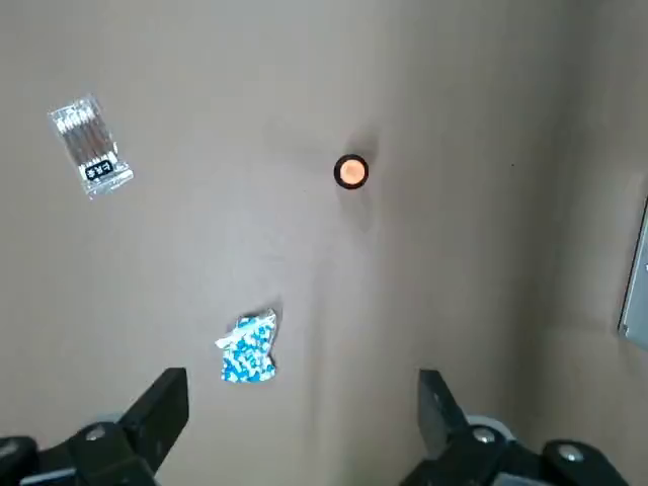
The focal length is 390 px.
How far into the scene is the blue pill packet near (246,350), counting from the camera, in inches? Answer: It's about 23.6 inches away.
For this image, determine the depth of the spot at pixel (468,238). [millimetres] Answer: It's roughly 580 millimetres from the lens.
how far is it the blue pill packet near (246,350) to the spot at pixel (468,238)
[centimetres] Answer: 37.3 centimetres
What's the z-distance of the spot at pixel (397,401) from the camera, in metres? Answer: 0.628 metres, roughly.
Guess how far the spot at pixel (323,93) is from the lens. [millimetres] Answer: It's 546 millimetres away.
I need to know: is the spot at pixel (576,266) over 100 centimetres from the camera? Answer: no
